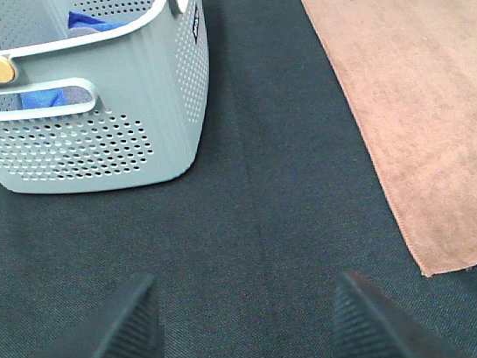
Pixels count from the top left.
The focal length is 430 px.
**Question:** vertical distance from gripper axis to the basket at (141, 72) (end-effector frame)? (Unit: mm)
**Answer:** up by 37

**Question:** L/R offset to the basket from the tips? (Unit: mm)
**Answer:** left by 80

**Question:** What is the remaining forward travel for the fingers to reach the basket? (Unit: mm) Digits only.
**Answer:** 269

